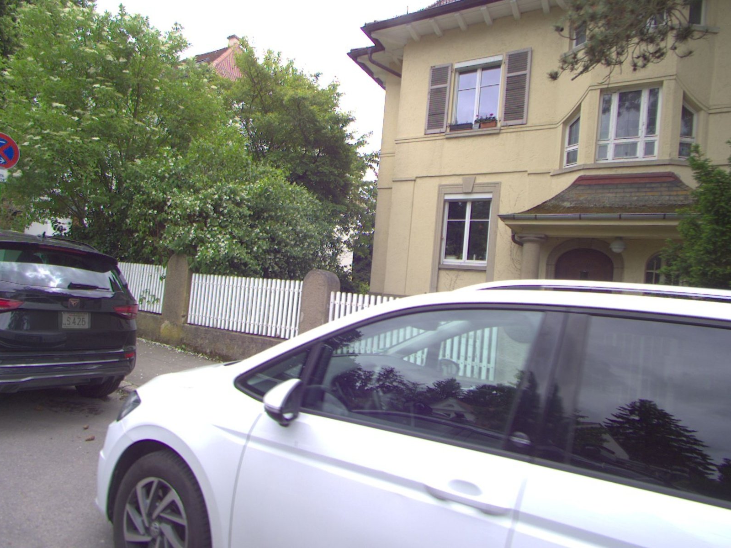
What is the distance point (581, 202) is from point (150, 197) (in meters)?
8.39

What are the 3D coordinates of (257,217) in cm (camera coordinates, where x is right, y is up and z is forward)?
(-200, 101, 831)

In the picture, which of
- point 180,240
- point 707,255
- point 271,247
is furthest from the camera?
point 271,247

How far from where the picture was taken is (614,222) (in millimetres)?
8483

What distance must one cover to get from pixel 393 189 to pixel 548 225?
456cm

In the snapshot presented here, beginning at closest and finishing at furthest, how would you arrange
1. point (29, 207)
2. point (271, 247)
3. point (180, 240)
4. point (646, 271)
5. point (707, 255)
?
1. point (707, 255)
2. point (180, 240)
3. point (271, 247)
4. point (646, 271)
5. point (29, 207)

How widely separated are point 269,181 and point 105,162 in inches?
142

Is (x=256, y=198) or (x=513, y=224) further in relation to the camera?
(x=513, y=224)

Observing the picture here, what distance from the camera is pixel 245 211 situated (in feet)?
24.0

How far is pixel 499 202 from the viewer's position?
11.1 meters

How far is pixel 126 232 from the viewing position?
371 inches

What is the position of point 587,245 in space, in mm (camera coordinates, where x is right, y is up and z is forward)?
(4678, 575, 9659)

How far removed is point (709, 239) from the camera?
508 cm

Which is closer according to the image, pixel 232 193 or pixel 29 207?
pixel 232 193

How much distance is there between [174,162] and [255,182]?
1686 mm

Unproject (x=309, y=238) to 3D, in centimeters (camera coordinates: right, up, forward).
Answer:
(-108, 65, 871)

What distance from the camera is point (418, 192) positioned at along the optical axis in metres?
12.2

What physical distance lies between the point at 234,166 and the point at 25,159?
16.2 ft

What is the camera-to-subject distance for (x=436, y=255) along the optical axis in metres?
11.8

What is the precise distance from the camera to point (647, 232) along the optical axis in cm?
849

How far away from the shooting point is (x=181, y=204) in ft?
24.8

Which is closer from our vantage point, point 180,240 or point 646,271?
point 180,240

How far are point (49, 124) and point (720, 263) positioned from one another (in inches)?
388
